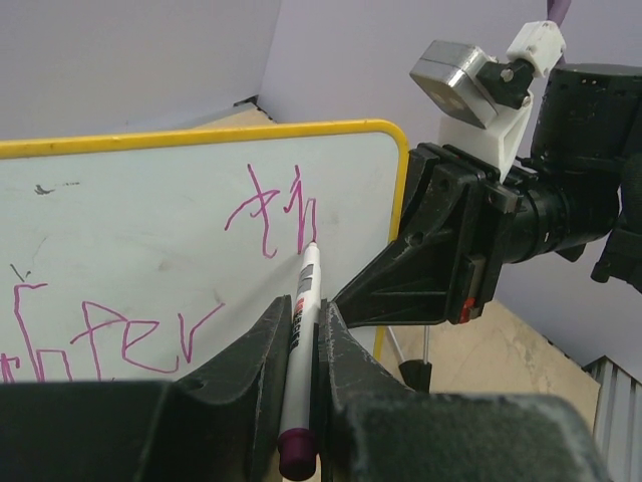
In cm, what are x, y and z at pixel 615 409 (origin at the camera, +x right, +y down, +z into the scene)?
(38.9, 22.3, 52.3)

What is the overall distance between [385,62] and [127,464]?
626 millimetres

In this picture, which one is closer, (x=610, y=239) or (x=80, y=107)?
(x=610, y=239)

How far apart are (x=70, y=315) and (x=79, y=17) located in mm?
389

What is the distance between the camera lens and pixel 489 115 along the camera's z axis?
20.1cm

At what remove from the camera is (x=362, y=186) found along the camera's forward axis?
0.20m

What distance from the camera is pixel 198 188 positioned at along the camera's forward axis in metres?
0.17

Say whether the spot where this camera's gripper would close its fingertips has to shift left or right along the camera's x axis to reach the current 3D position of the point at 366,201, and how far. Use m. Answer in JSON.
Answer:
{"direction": "right", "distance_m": 0.029}

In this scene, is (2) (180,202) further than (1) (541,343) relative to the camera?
No

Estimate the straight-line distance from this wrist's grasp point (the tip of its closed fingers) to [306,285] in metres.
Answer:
0.01

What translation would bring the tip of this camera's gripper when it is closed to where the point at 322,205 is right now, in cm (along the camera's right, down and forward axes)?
(0.5, -4.4, 5.2)

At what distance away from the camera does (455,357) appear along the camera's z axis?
0.49 m

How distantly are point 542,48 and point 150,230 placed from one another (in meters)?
0.19

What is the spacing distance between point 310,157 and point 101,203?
9.2cm

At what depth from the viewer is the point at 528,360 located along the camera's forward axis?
533mm

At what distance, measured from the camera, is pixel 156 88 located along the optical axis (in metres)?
0.54

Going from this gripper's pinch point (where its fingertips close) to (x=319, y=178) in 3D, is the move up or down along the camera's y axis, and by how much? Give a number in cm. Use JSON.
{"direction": "up", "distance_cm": 5.7}

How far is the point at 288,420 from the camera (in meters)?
0.09

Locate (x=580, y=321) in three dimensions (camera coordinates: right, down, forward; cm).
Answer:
(37.7, 11.6, 57.8)

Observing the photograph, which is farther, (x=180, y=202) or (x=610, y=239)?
(x=610, y=239)

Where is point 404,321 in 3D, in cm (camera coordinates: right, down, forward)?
(4.8, 4.9, 24.4)

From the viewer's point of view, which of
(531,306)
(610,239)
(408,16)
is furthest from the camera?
(531,306)

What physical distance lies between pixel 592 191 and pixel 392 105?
403 millimetres

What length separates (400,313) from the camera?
241 mm

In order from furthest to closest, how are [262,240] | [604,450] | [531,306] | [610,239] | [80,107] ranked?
[531,306] → [80,107] → [610,239] → [262,240] → [604,450]

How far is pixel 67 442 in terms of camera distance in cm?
3.0

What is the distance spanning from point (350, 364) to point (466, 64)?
162mm
